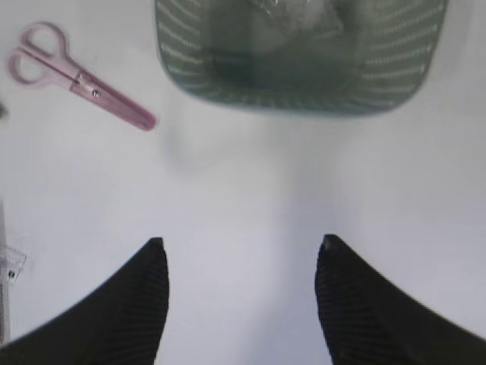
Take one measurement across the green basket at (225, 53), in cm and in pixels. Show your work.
Actual span ≈ 14.8 cm
Edge pixels: (161, 57), (432, 57)
Span in the image = 432 − 161 = 271 px
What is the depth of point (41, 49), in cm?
29.3
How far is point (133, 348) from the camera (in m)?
0.084
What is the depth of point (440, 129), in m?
0.292
